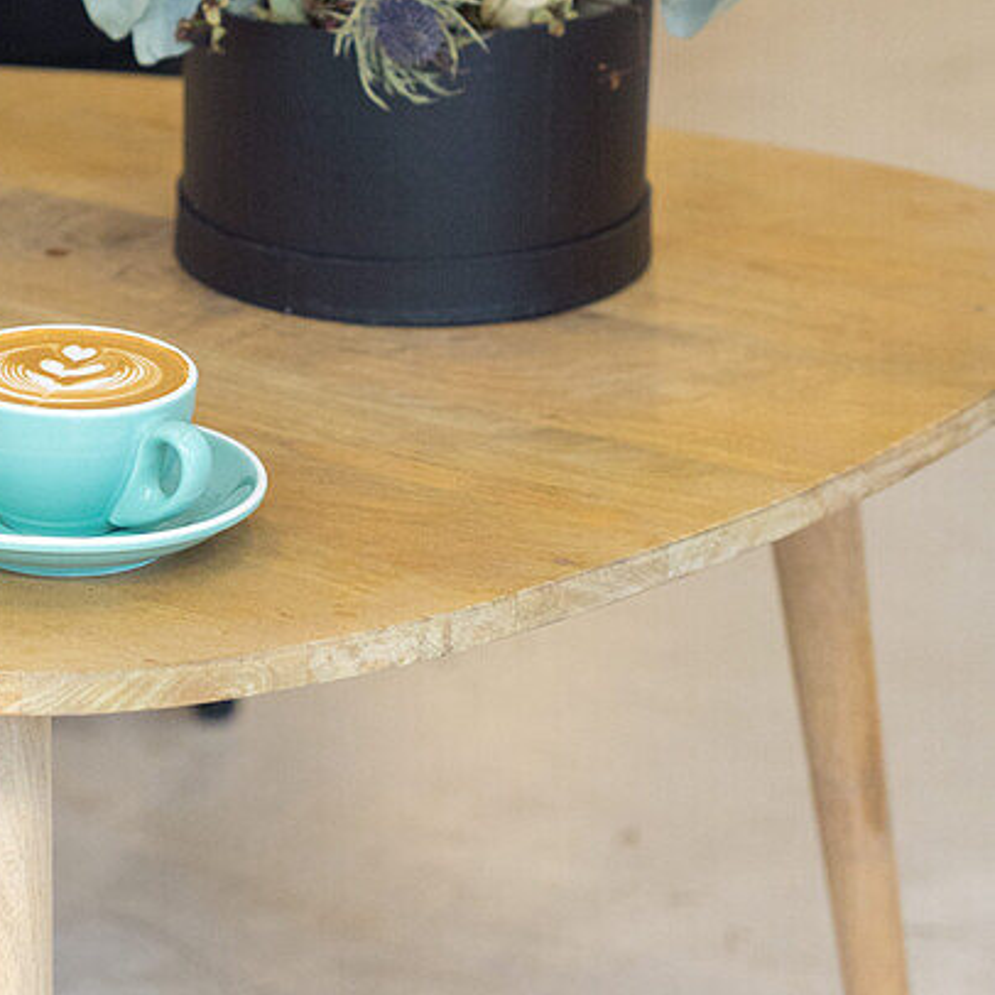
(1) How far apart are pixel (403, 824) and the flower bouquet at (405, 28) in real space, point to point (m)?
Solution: ~0.72 metres
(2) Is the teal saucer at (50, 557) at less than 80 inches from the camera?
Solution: yes
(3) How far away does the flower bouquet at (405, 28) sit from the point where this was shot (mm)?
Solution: ~1780 millimetres
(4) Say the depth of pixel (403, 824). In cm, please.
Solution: ~241 centimetres
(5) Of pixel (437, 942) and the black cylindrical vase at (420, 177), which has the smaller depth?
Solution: the black cylindrical vase at (420, 177)
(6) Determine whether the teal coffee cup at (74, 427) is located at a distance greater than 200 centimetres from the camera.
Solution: no
